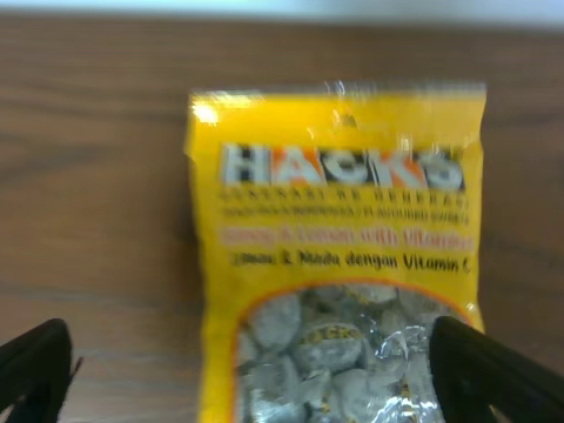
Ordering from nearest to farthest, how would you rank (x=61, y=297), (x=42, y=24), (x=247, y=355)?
1. (x=247, y=355)
2. (x=61, y=297)
3. (x=42, y=24)

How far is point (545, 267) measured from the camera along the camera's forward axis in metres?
0.17

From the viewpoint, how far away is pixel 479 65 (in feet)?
0.62

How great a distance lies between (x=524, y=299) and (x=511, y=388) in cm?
11.0

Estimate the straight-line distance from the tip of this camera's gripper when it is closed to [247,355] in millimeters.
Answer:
25

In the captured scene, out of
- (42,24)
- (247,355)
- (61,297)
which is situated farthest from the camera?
(42,24)

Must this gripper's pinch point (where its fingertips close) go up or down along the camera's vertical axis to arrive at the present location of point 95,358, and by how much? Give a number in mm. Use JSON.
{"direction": "down", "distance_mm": 20}

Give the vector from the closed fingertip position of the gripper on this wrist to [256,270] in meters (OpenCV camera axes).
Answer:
(0.001, -0.015, 0.028)

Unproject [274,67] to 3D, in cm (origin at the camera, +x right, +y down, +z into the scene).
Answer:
(-0.4, -6.5, 17.3)

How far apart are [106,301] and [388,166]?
0.12m

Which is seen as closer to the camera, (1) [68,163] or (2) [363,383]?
(2) [363,383]

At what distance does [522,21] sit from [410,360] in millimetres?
177

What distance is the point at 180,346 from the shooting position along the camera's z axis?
14.0cm

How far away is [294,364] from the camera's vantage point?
118 millimetres

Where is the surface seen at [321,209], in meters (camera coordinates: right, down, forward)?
(0.013, -0.001, 0.131)

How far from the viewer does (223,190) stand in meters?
0.13

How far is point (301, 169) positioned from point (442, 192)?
5.1cm

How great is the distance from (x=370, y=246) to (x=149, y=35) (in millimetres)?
134

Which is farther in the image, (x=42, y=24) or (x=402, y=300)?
(x=42, y=24)

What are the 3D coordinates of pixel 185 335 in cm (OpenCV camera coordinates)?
(-3.7, 4.7, 14.2)

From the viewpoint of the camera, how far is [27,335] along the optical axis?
0.08 metres

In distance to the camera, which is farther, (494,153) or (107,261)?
(494,153)

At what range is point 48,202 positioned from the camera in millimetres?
145

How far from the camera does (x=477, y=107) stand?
15.6cm

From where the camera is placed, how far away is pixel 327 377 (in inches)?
4.70

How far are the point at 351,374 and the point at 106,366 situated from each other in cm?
8.8

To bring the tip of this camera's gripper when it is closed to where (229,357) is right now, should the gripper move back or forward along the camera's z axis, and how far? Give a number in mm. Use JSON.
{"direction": "forward", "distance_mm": 23}
